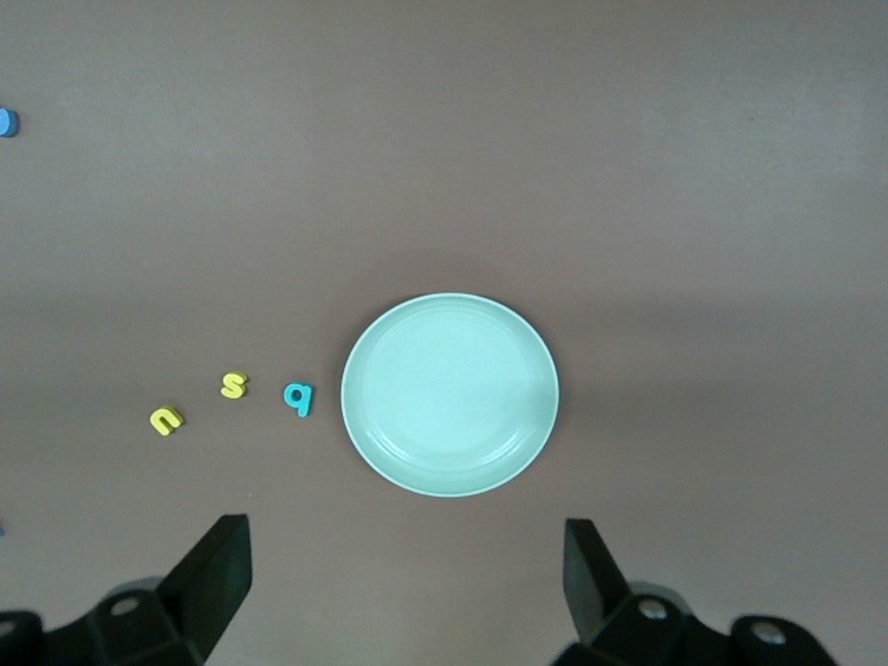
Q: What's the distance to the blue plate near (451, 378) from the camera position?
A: 50.8 cm
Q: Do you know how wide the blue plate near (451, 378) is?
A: 19.8 cm
